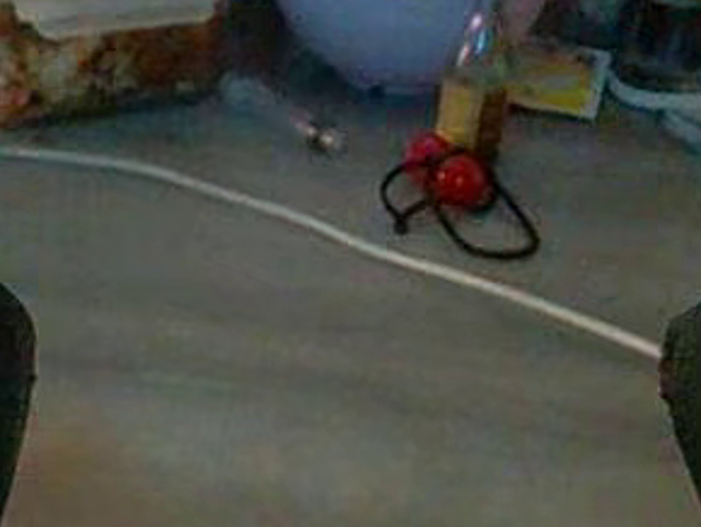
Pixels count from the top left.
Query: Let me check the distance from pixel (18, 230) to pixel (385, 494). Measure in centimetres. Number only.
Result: 17.6
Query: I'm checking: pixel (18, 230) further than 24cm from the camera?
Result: yes
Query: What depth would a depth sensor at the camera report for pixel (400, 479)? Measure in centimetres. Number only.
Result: 23.5
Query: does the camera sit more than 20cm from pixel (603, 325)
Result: yes
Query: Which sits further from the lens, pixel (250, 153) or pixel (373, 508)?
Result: pixel (250, 153)
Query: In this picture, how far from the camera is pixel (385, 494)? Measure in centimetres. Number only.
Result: 23.0
